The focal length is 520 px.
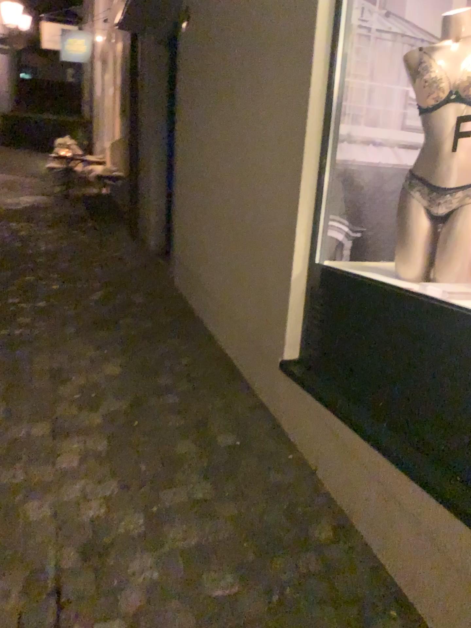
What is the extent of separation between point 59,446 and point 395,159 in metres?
1.94

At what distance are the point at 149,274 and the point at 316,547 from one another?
3.36 metres

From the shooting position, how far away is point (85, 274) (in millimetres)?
4602

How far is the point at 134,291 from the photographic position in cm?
427

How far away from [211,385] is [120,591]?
4.55ft

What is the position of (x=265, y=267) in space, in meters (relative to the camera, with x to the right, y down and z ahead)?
(0.15, -0.19, 2.53)

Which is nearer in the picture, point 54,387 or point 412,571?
point 412,571

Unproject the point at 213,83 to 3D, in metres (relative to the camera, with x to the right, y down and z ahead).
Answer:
(-0.13, -1.41, 3.30)

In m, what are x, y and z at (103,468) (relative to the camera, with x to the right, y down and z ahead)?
(-0.52, 0.64, 2.08)

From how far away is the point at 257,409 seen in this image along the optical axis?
261cm

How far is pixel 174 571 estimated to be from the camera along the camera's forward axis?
1611 mm

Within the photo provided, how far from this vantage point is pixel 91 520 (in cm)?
180

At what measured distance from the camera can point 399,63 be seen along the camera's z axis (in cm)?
227

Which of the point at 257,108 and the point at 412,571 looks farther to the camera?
the point at 257,108

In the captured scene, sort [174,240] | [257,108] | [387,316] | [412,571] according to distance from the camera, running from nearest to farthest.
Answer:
[412,571] < [387,316] < [257,108] < [174,240]

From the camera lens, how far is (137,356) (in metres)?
3.14

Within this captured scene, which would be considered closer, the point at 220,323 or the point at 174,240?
the point at 220,323

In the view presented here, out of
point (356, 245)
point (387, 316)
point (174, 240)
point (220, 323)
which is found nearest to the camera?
point (387, 316)

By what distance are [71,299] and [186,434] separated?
6.63 feet

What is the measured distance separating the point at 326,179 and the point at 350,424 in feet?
3.40

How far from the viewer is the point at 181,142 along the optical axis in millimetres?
4098

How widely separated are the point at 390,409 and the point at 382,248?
0.99 meters

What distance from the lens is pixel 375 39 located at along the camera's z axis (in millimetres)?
2221
